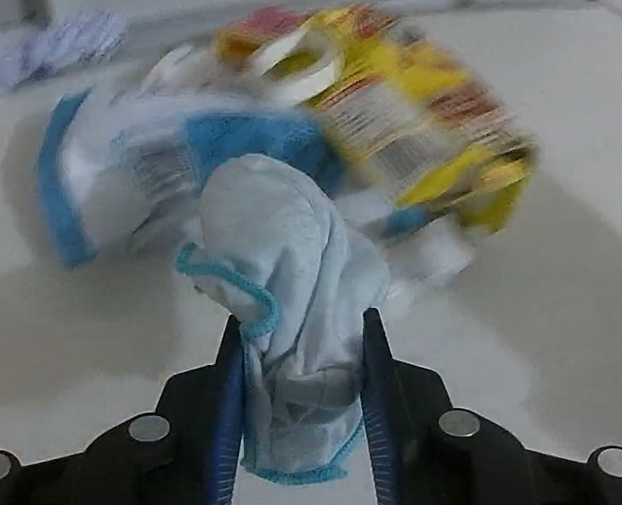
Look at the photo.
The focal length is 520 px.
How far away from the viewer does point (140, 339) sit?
197 millimetres, roughly.
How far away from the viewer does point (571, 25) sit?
379 millimetres, roughly.
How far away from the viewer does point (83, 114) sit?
190 millimetres, roughly.
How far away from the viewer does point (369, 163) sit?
169 millimetres, roughly.
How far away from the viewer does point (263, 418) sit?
116 millimetres, roughly.
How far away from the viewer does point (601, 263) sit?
233 millimetres, roughly.
